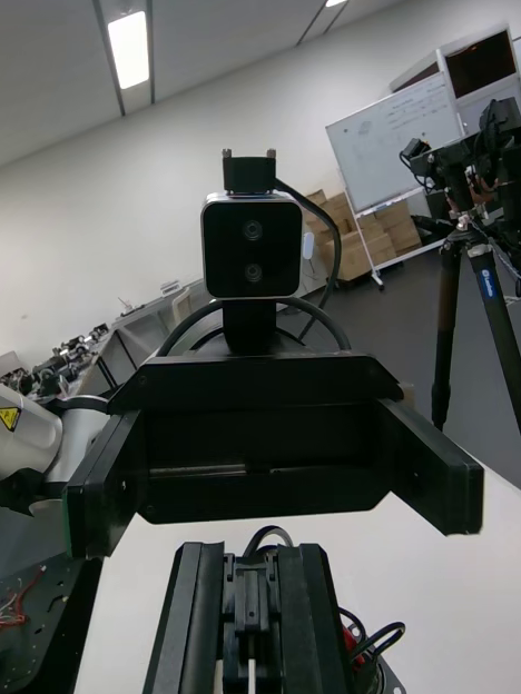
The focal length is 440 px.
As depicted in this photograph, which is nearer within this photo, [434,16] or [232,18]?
[232,18]

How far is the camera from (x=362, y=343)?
11.262 ft

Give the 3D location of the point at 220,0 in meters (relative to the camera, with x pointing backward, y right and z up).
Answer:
(-3.517, -0.323, 2.835)

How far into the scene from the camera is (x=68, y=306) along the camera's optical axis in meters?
4.817

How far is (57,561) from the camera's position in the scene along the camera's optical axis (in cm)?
200.1

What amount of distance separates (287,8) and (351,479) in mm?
5039

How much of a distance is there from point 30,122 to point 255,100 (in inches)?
91.71

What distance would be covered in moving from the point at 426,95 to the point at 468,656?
478.5 centimetres

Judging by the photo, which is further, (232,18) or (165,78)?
(165,78)

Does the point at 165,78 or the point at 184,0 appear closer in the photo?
the point at 184,0

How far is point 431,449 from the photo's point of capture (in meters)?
0.127

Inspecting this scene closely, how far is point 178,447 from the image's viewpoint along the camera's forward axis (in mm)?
169

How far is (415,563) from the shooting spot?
607mm

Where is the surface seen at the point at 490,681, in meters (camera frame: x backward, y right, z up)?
(-0.448, 0.235, -0.343)

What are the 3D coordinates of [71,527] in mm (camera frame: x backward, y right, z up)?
(-105, -46, -44)

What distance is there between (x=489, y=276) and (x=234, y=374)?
891 mm

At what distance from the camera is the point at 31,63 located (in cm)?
325.9

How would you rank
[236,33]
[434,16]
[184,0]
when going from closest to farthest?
1. [184,0]
2. [236,33]
3. [434,16]

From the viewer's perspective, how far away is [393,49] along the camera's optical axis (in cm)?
491.1

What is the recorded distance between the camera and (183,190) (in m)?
4.840

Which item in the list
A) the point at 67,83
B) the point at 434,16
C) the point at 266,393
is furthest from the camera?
the point at 434,16

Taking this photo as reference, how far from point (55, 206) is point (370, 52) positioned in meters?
3.904

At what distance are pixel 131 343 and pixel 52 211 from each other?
1646 mm
